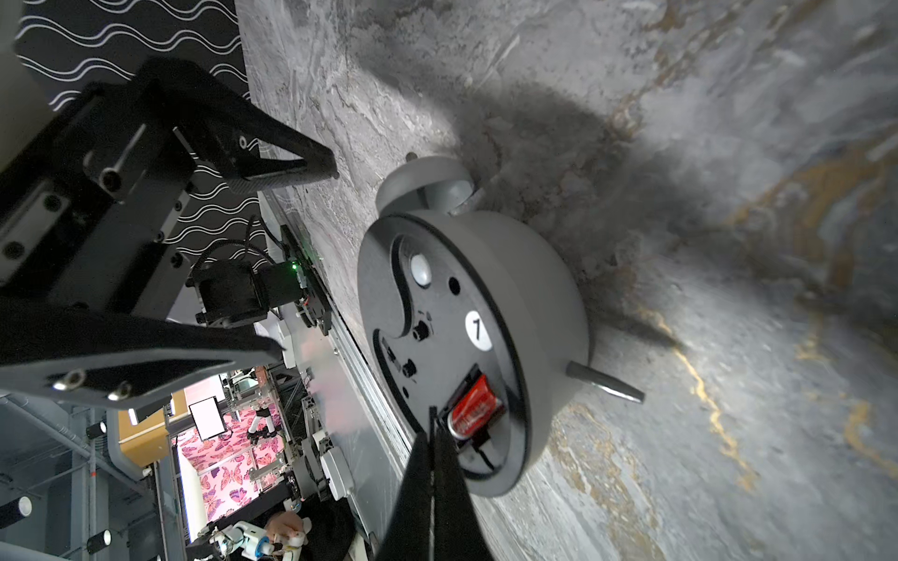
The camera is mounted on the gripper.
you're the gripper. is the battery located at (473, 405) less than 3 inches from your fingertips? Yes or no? Yes
